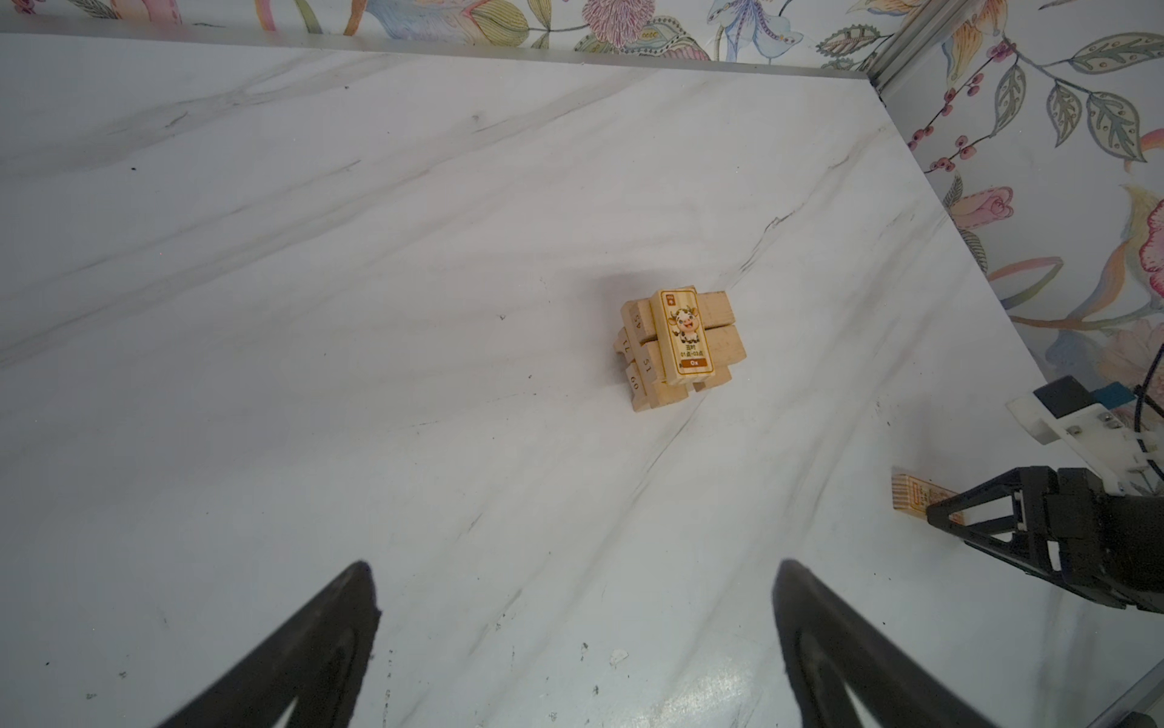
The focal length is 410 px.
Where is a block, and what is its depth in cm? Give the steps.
Pixel: (689, 365)
Edge pixels: (673, 288), (691, 382)
Apparent span = √((691 - 673)² + (382 - 288)²) = 96 px
Physical span ≈ 6.2 cm
Depth = focal length · physical span / apparent span = 410 · 6.2 / 96 = 26.5 cm
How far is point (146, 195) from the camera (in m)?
0.30
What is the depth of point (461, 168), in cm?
37.9
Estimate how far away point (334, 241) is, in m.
0.33
